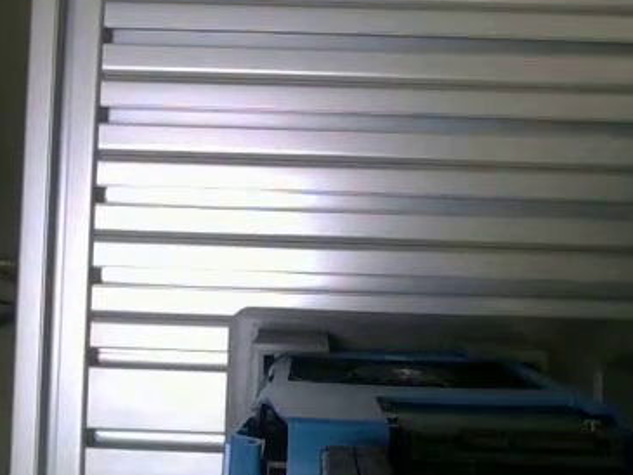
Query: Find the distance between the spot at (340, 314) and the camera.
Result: 33 centimetres
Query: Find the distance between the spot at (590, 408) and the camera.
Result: 21 centimetres
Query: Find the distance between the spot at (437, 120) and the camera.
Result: 33 centimetres
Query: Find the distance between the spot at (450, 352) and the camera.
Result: 31 centimetres
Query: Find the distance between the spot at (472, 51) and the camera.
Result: 33 centimetres
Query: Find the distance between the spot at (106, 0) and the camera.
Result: 34 centimetres
